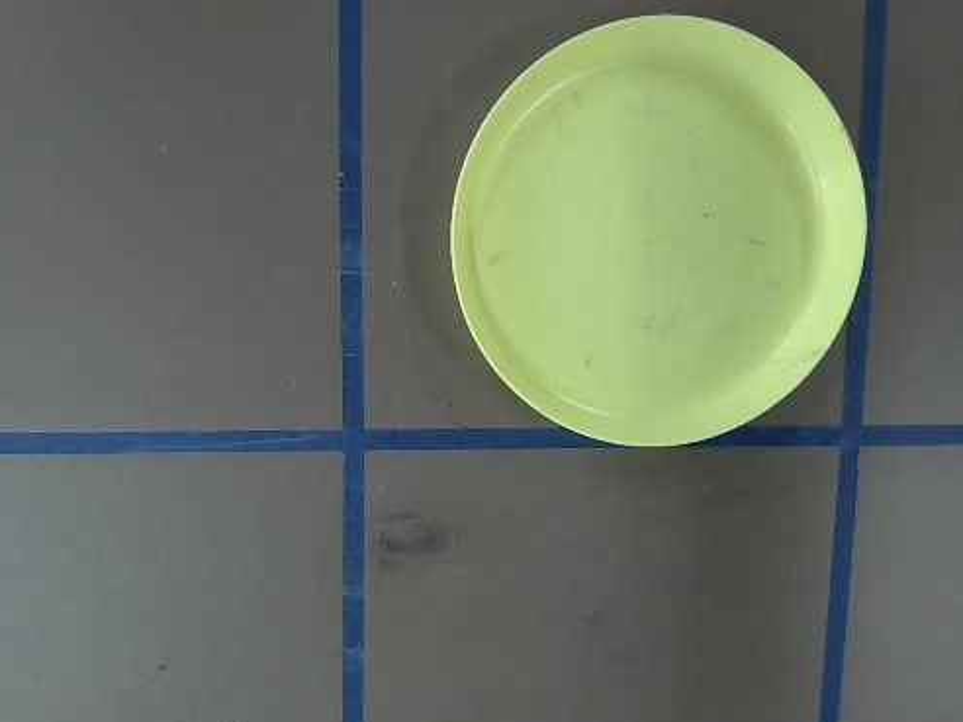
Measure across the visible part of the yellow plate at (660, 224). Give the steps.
True span ≈ 18.4 cm
Edge pixels: (464, 165), (852, 295)
Apparent span = sqrt((852 - 464)^2 + (295 - 165)^2) = 409 px
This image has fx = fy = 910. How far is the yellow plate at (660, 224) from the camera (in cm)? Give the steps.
Depth = focal length * true span / apparent span = 910 * 18.4 / 409 = 40.9 cm
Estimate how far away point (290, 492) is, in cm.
42.7
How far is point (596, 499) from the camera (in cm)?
43.2
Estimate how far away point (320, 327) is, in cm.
41.7
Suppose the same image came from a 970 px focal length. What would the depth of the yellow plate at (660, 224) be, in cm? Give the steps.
Depth = focal length * true span / apparent span = 970 * 18.4 / 409 = 43.6 cm
